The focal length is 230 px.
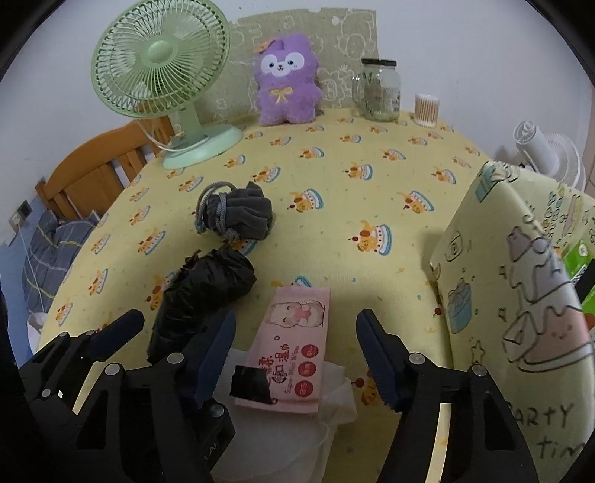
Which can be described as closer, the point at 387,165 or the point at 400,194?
the point at 400,194

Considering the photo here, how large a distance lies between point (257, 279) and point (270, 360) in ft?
0.257

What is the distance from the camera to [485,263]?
0.081m

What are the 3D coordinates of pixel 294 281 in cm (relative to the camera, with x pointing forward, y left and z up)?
(16.9, 0.1, -2.0)

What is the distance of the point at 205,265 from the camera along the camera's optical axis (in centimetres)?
14.8

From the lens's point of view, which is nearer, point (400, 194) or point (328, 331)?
point (328, 331)

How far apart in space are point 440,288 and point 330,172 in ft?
0.624

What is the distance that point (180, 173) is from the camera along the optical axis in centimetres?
33.5

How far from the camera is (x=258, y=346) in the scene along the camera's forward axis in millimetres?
114

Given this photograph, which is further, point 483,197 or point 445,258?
point 445,258

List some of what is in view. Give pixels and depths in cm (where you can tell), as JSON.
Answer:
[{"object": "pink wet wipes pack", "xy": [293, 349], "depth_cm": 11.0}, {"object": "patterned fabric box", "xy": [513, 282]}]

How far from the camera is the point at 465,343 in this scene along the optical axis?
92 mm

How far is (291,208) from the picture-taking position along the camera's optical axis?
226mm

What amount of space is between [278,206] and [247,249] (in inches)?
2.38

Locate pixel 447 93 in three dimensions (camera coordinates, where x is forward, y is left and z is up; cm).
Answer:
(38.8, -39.6, 42.1)

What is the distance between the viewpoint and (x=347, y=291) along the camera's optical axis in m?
0.158

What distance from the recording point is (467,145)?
1.025 feet

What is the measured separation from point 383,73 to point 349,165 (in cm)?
26.1
